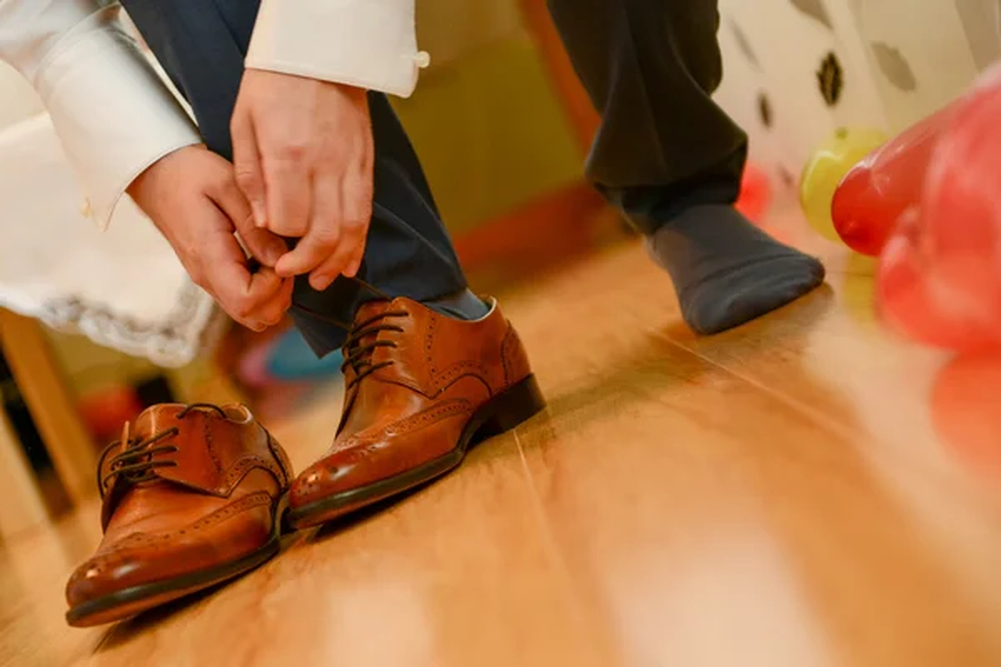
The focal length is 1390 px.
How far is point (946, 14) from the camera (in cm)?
140.7
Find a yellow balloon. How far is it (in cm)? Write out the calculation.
Pixel: (833, 174)
Edges: (808, 220), (858, 129)
Apparent span = √((858 − 808)² + (220 − 129)²) = 104 px
Real span ≈ 12.3 cm
Distance = focal length × real span / apparent span = 1390 × 12.3 / 104 = 164.4 cm
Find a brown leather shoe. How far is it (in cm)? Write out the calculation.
Pixel: (412, 406)
Edges: (289, 516), (506, 322)
Apparent span = √((506 − 289)² + (516 − 322)²) = 291 px
Real span ≈ 25.6 cm
Distance = focal length × real span / apparent span = 1390 × 25.6 / 291 = 122.3 cm
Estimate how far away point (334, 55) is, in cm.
109.0
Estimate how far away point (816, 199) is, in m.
1.65
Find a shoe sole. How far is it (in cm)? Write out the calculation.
Pixel: (402, 482)
Edges: (296, 529), (539, 396)
Apparent span = √((539 − 296)² + (529 − 396)²) = 277 px
Real span ≈ 25.7 cm
Distance = focal length × real span / apparent span = 1390 × 25.7 / 277 = 129.0 cm
